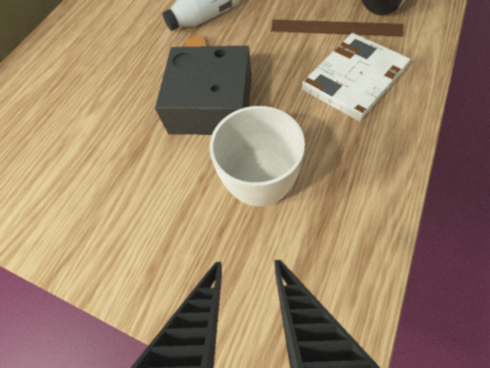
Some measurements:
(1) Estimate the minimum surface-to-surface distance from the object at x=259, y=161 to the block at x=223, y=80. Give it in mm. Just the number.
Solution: 17
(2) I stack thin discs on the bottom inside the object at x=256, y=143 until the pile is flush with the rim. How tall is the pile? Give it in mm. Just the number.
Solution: 72
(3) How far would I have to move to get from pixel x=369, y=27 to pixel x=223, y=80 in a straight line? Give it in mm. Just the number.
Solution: 271
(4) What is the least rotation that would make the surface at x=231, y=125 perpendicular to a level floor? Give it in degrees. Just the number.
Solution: 2
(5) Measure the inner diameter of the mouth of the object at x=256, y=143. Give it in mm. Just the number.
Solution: 94
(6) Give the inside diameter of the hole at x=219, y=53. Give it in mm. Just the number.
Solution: 16
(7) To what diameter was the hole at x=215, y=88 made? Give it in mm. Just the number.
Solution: 12
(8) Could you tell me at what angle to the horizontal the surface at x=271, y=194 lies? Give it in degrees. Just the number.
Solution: 85
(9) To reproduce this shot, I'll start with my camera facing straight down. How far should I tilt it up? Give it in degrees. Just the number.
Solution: 27
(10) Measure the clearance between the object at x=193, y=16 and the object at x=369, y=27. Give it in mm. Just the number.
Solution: 67
